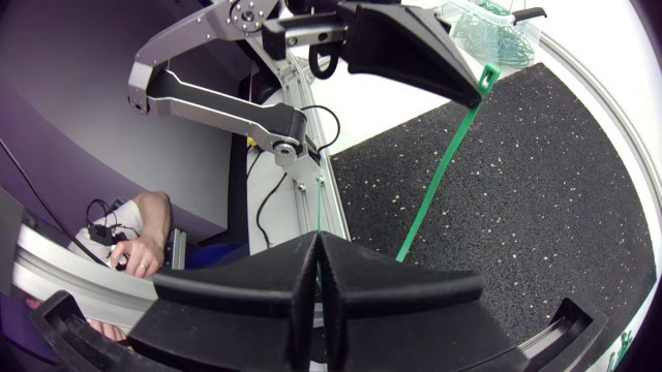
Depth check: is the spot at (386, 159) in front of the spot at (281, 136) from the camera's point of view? No
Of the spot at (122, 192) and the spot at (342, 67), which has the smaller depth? The nearer one is the spot at (342, 67).
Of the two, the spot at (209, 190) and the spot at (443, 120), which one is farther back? The spot at (209, 190), I'd say.
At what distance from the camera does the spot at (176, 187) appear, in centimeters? Its depth is about 122.1 cm.
